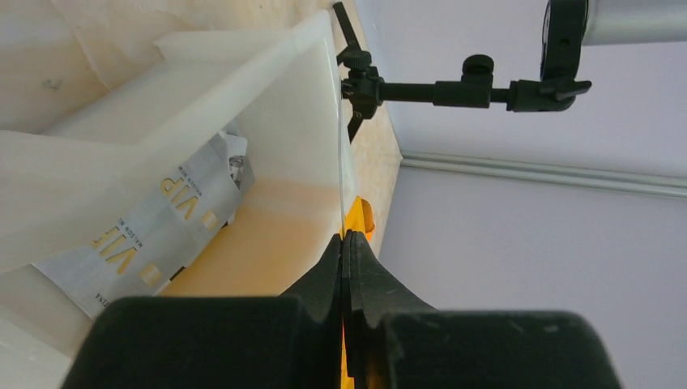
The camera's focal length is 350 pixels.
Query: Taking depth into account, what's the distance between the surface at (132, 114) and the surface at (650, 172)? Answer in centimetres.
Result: roughly 73.5 cm
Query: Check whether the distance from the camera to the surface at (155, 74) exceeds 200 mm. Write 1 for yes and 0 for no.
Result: 0
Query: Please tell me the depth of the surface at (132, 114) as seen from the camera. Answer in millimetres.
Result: roughly 129 mm
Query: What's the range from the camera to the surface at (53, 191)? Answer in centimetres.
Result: roughly 8.4 cm
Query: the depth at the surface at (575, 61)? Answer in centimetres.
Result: roughly 22.2 cm
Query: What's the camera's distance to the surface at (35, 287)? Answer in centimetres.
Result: roughly 12.9 cm
